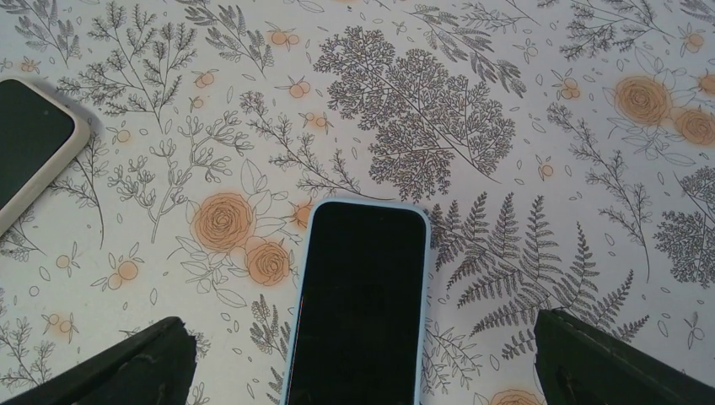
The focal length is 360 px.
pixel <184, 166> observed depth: 24.3 centimetres
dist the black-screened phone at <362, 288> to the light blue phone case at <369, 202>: 5.3 centimetres
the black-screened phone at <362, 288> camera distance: 21.4 centimetres
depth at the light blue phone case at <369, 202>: 22.8 centimetres
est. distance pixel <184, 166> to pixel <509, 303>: 22.9 centimetres
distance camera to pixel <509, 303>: 22.2 centimetres
